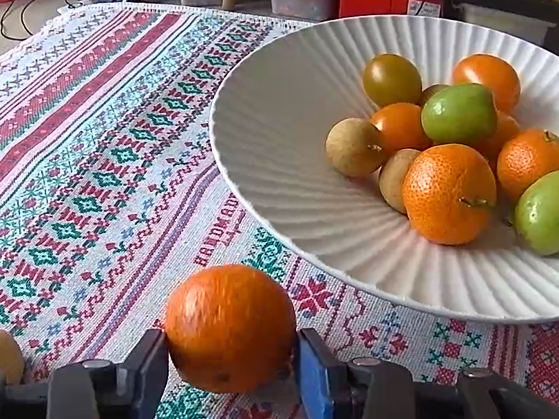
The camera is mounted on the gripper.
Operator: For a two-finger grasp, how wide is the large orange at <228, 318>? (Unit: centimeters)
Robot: About 3.5 cm across.
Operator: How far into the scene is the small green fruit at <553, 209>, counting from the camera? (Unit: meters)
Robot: Roughly 0.156 m.
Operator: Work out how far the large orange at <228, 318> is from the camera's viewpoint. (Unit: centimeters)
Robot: The camera is 12.9 cm from the large orange at <228, 318>.
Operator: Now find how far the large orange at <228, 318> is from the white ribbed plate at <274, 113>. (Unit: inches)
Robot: About 5.1 in, straight-line.
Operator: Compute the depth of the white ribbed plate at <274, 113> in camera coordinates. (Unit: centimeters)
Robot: Somewhere near 23.2 cm.
